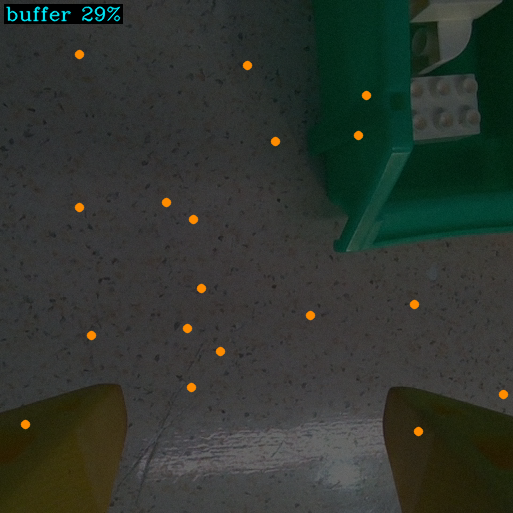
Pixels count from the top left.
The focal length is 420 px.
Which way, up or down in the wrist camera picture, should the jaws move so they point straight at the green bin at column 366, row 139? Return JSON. {"value": "up"}
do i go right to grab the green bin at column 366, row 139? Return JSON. {"value": true}
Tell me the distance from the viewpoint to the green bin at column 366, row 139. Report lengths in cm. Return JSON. {"value_cm": 16.5}
